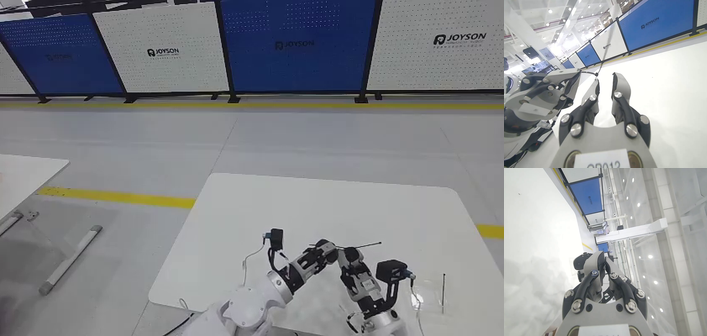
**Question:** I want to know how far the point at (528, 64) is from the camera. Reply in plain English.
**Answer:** Somewhere near 424.4 centimeters.

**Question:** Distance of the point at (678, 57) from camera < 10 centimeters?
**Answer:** No.

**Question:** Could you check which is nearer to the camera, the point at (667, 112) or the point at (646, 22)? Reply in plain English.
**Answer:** It looks like the point at (667, 112) is nearer.

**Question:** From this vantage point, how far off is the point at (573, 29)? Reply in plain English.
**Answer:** The point at (573, 29) sits about 577.4 centimeters away.

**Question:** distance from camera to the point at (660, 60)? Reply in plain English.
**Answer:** Roughly 34.0 centimeters.

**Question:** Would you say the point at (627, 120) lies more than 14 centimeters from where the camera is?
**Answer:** No.

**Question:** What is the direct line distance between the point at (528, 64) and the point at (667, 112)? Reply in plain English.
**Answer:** Just about 635.0 centimeters.

